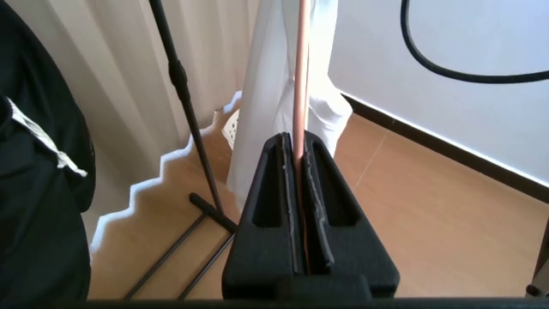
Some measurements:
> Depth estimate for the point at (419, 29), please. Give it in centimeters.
100.7 cm, roughly.
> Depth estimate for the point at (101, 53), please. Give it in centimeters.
79.2 cm, roughly.
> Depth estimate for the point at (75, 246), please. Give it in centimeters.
47.9 cm, roughly.
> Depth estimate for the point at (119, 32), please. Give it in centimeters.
78.0 cm, roughly.
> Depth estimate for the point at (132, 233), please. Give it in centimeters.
114.1 cm, roughly.
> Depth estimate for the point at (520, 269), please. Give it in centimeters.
97.4 cm, roughly.
